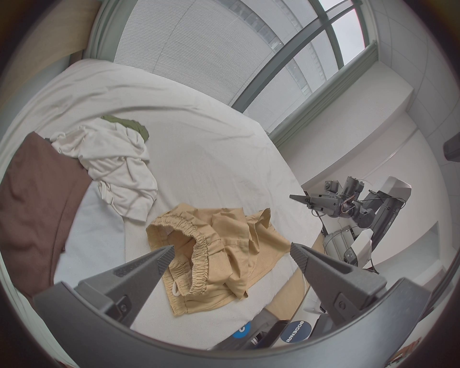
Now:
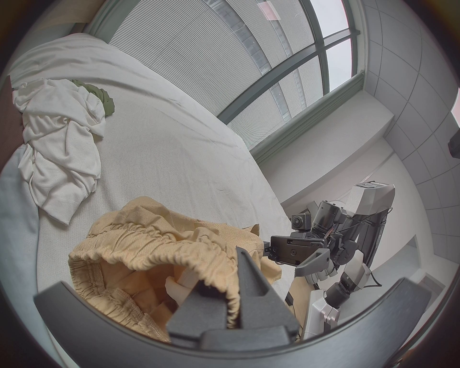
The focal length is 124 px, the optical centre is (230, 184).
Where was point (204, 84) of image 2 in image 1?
[214, 78]
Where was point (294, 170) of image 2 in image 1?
[316, 150]
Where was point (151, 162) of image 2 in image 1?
[186, 170]
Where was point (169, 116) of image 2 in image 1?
[191, 125]
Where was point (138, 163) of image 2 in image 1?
[178, 173]
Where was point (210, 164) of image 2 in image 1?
[230, 160]
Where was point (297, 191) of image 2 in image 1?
[319, 171]
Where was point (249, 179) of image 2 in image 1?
[266, 166]
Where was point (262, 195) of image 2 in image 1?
[279, 180]
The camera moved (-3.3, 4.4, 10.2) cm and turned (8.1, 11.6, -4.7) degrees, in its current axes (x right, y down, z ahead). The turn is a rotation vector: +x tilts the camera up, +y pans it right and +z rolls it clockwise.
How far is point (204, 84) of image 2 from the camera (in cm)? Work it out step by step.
Same point in image 1: (214, 78)
Lens distortion: too large to triangulate
Depth by eye ≈ 98.8 cm
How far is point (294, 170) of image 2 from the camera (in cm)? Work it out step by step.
Same point in image 1: (316, 150)
Lens distortion: too large to triangulate
Depth by eye ≈ 186.0 cm
